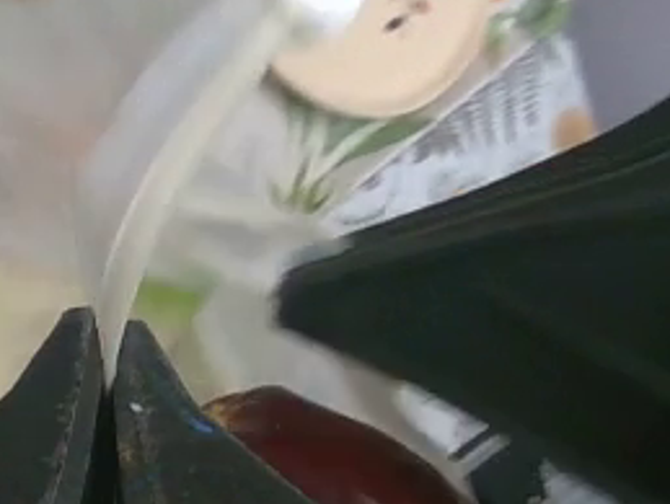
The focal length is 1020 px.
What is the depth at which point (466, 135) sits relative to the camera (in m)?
0.60

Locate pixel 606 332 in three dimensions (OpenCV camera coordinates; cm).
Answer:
(4.8, 1.4, 19.8)

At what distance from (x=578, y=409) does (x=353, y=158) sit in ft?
1.11

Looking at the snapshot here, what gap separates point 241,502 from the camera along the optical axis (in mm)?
81

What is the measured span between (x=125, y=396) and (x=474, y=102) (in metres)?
0.52

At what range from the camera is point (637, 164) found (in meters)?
0.20

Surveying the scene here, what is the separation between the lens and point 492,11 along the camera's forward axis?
0.59m

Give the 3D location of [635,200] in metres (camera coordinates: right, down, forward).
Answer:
(0.050, -0.009, 0.186)

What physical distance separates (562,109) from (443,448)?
0.22 meters

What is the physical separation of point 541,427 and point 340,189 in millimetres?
327

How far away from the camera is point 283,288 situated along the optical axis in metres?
0.20

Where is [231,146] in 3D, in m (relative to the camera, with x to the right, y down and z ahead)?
(-0.049, -0.050, 0.479)

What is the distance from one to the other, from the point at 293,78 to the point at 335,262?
0.30m

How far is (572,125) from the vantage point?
664 millimetres

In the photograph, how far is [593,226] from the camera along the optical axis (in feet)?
0.62

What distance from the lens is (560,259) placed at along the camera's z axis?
194mm

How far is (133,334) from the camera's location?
0.13 meters
